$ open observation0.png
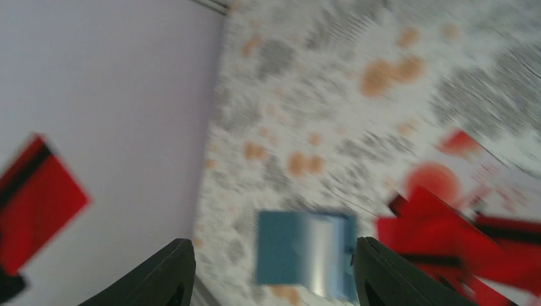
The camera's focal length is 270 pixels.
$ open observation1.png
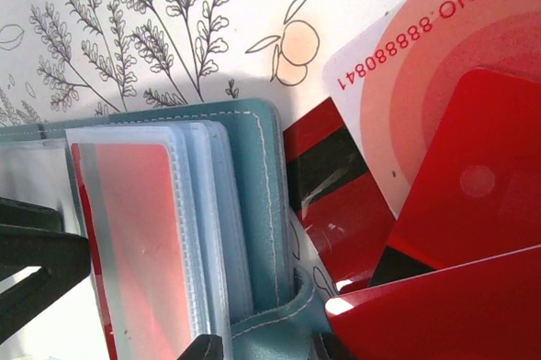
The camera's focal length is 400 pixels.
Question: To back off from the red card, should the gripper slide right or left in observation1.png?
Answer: Left

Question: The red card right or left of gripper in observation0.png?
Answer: Left

